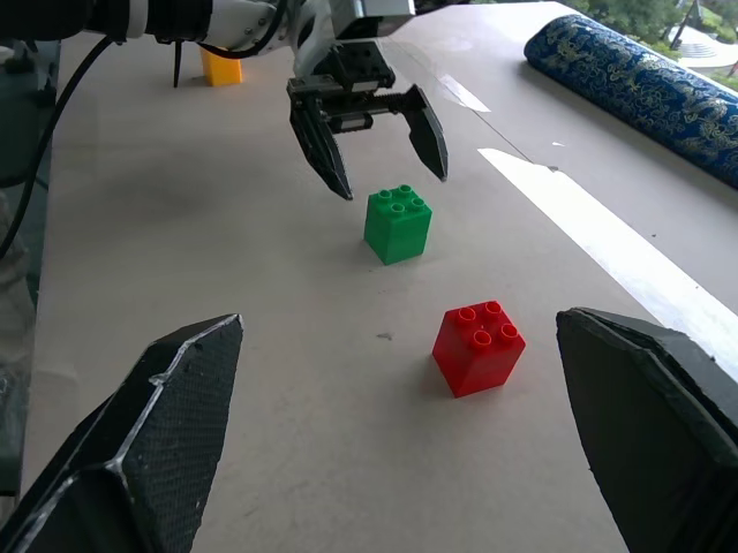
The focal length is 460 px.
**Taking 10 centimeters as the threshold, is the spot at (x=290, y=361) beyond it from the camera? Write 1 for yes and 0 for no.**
1

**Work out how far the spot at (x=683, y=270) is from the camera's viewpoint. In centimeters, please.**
About 31.4 centimeters.

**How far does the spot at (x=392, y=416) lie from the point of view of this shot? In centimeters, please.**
Roughly 22.5 centimeters from the viewpoint.

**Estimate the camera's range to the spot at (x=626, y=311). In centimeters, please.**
The camera is 28.3 centimeters from the spot at (x=626, y=311).

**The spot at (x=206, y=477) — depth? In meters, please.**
0.079 meters or so.

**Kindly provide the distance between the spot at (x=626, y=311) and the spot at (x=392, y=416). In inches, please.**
Close to 6.6 inches.

